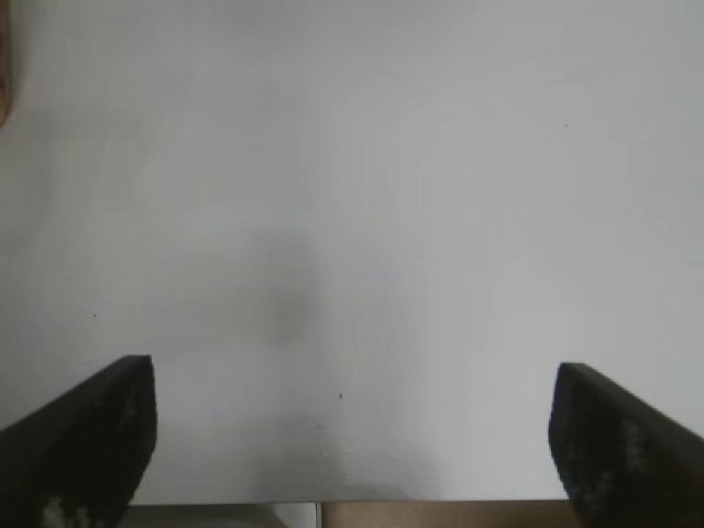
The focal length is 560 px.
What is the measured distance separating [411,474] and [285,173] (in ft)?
0.57

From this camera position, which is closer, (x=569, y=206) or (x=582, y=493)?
(x=582, y=493)

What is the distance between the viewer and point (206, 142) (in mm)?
307

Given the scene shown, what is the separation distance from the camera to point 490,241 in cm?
30.7

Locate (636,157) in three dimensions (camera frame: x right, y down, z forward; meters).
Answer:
(0.154, -0.052, 0.313)

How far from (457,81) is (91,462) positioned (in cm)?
27.3

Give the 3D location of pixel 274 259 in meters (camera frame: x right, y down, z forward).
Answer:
(-0.044, 0.004, 0.303)

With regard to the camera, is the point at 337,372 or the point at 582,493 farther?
the point at 337,372

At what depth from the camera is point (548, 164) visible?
31.1 cm

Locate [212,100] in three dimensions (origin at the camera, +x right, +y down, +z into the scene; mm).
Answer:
(-77, -82, 307)

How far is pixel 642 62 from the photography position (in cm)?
31.7

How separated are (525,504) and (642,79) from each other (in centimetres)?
24.0

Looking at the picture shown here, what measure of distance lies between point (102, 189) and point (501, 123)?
219 millimetres

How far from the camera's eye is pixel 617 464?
97 millimetres

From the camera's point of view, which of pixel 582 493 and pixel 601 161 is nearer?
pixel 582 493

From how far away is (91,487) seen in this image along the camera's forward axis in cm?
9.5

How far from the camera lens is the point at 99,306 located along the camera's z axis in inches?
11.76

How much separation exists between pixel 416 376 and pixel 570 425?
190 mm

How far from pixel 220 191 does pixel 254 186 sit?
1.8 cm

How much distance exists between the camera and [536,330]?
0.30 metres

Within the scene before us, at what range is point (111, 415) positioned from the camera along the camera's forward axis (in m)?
0.10
